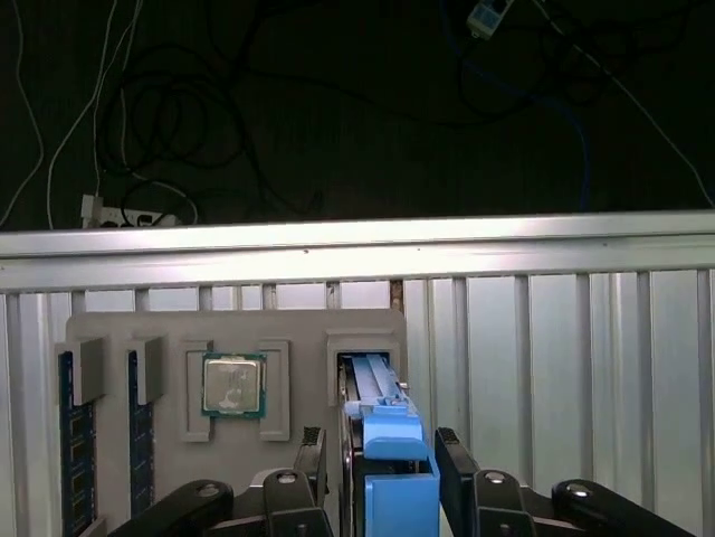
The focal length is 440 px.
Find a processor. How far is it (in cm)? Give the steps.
Position in the image: (232, 386)
Edge pixels: (232, 417), (234, 354)
Apparent size = sqrt((234 - 232)**2 + (417 - 354)**2) = 63 px
True size ~ 3.7 cm
Distance from the camera = focal length * true size / apparent size = 440 * 3.7 / 63 = 25.8 cm
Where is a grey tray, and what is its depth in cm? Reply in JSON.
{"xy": [303, 337], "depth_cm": 26.9}
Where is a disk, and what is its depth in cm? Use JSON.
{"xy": [393, 476], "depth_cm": 11.9}
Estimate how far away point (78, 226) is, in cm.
109.1
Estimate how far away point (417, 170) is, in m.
1.102
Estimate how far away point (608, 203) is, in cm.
112.3
